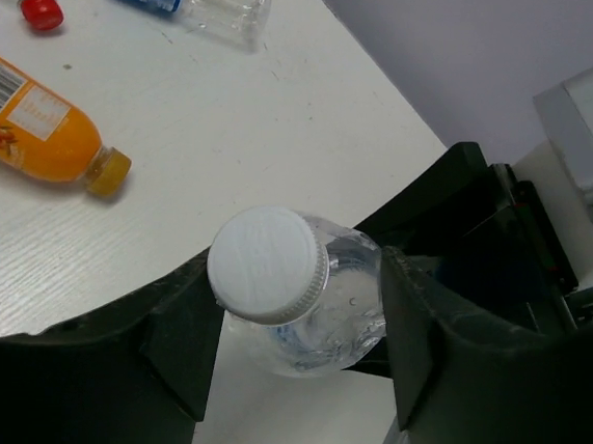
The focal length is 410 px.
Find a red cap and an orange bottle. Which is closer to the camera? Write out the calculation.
Red cap: pixel (42, 11), depth ~ 35.1 cm
Orange bottle: pixel (47, 137), depth ~ 28.7 cm
Compare the depths: 28.7 < 35.1
Closer to the camera: orange bottle
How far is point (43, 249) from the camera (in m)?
0.314
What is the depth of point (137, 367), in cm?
7.4
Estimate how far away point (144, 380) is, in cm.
7.7
